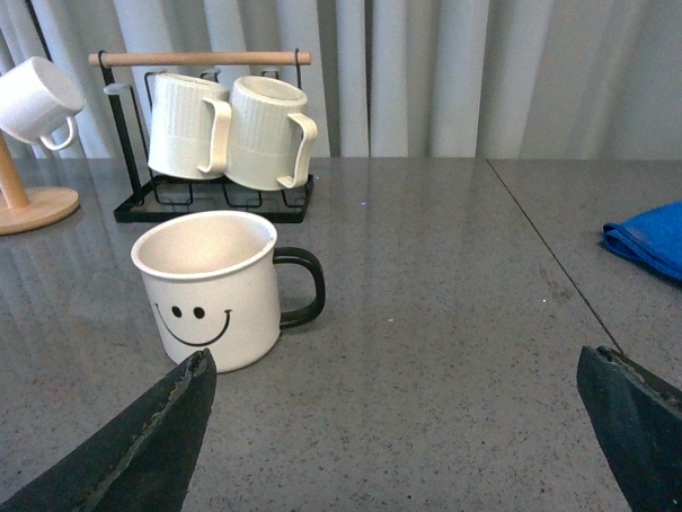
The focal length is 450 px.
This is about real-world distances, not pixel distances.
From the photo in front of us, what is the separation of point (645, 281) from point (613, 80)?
1.508ft

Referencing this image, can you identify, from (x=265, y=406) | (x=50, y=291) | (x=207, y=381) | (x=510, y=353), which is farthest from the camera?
(x=50, y=291)

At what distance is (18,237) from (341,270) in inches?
14.88

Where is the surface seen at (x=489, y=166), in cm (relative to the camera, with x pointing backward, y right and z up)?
(-70.2, 23.4, 14.1)

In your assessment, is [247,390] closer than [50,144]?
Yes

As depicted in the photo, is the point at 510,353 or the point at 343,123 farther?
the point at 343,123

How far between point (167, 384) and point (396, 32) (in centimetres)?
67.1

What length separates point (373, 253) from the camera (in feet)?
1.52

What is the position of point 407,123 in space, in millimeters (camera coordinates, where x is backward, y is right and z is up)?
(-732, 109, 216)

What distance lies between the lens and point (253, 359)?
12.70 inches

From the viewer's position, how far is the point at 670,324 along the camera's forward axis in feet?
1.17

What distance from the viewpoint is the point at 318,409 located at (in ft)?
0.95

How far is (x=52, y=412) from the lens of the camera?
289 millimetres

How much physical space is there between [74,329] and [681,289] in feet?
1.72

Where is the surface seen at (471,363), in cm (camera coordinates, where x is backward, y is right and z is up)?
(-32.1, 9.4, -7.8)

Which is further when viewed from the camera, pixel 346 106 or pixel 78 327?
pixel 346 106

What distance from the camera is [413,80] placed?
703 mm

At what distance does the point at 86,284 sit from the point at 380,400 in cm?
30.1

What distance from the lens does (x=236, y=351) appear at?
311mm

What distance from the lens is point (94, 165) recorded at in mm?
735

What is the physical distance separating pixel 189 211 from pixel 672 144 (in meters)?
0.78

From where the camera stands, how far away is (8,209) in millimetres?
554

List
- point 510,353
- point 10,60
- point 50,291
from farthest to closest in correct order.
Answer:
1. point 10,60
2. point 50,291
3. point 510,353
